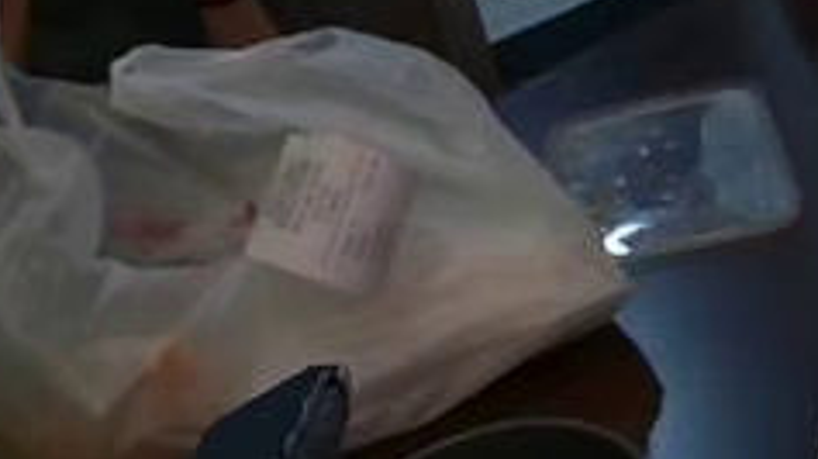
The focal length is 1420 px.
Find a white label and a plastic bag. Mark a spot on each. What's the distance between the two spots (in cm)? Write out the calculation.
White label: at (339, 201), depth ≈ 52.3 cm
Plastic bag: at (94, 312), depth ≈ 51.1 cm
Difference in the image plane ≈ 9.6 cm
Depth difference = 52.3 - 51.1 = 1.2 cm
Total distance = sqrt(difference in the image plane^2 + depth difference^2) = sqrt(9.6^2 + 1.2^2) = 9.7 cm
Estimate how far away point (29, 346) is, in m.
0.492
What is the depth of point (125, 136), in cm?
59.5
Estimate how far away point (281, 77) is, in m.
0.592
